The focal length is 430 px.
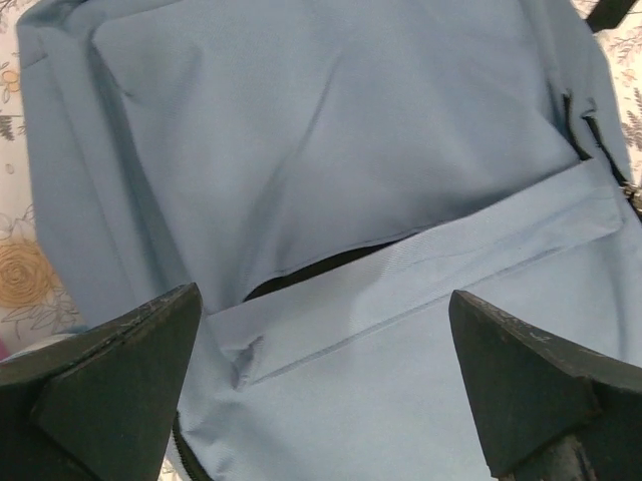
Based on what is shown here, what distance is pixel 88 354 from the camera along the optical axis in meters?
0.088

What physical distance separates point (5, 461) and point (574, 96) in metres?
0.309

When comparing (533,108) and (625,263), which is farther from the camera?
(625,263)

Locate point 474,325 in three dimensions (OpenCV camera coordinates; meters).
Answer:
(0.044, 0.024, 0.122)

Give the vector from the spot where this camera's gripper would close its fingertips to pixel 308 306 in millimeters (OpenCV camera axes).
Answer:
(-5, 8, 35)

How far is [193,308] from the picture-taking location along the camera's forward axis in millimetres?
144

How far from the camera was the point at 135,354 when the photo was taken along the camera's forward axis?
103mm

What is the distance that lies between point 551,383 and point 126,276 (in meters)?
0.186

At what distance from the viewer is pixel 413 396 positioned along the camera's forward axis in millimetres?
231

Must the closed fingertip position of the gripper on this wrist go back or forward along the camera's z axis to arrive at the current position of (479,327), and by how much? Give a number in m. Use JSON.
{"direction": "back", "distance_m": 0.031}

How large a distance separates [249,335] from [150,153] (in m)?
0.095

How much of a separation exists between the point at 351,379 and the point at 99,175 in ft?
0.520

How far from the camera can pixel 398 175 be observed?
21.6cm

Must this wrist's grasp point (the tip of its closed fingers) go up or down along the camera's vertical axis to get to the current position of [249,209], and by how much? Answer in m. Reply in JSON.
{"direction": "up", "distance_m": 0.035}

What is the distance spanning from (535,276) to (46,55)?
0.281 meters

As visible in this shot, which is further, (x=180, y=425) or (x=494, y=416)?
(x=180, y=425)

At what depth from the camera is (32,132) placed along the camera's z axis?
0.695 feet

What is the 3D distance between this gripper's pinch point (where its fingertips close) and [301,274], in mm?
54

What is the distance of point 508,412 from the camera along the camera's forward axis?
100 mm

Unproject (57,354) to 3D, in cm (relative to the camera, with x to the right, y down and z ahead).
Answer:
(-5.4, 2.3, 8.9)

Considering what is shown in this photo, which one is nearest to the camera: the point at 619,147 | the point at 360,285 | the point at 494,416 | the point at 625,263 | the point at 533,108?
the point at 494,416

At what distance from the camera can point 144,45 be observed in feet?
0.654

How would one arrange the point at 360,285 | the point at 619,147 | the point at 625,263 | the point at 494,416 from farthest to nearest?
the point at 619,147, the point at 625,263, the point at 360,285, the point at 494,416

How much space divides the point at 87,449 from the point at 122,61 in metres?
0.176

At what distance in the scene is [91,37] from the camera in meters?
0.204

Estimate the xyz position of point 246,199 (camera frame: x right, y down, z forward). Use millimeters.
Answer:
(-35, -19, 206)

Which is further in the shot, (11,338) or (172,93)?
(11,338)
